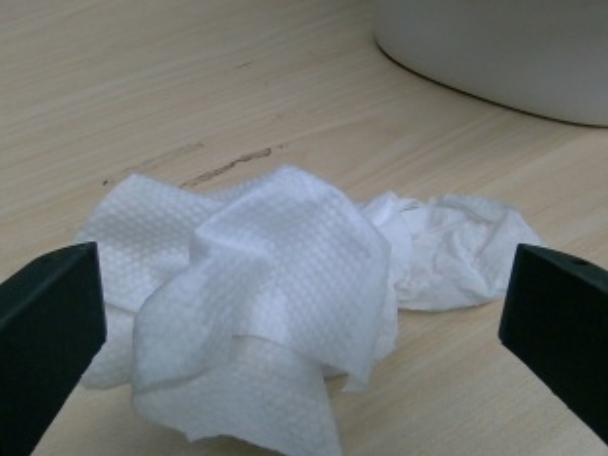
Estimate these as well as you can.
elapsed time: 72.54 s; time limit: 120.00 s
How distant is the point at [355, 371] from the point at [78, 404] in cm? Leave out the unit.
10.2
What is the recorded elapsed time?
The recorded elapsed time is 72.54 s.
Give the depth of the point at [558, 160] relative to the camera. I need it in cm. Leave out the unit.
22.4
What is the true 3D distance from the crumpled wipe at [281, 279] to the point at [121, 151] in cm? Leave out the unit.
13.4
The crumpled wipe at [281, 279] — depth in cm? Leave out the unit.
15.1
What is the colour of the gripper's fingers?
Black
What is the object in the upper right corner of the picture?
It is the lower part of a smooth, grey object with a rounded base.
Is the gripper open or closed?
Open
